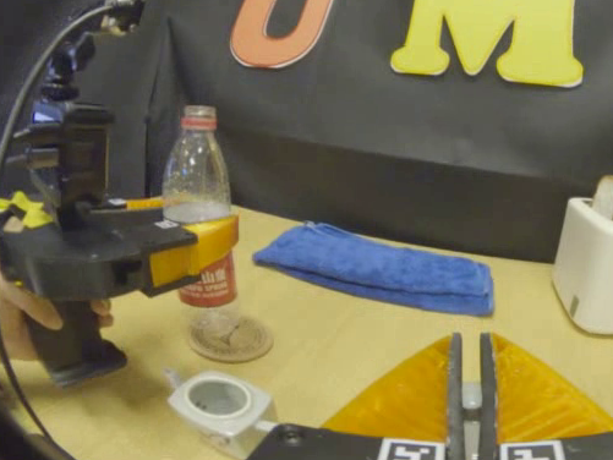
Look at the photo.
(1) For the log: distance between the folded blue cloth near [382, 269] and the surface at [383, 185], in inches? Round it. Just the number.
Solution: 9
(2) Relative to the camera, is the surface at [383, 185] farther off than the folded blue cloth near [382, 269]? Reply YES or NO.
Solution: YES
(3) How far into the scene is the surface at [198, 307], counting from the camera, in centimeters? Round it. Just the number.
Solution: 38
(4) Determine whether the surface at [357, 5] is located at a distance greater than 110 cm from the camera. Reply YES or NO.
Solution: NO
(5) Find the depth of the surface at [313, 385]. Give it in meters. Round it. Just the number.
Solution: 0.36
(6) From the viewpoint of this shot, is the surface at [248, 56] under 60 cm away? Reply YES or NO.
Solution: NO
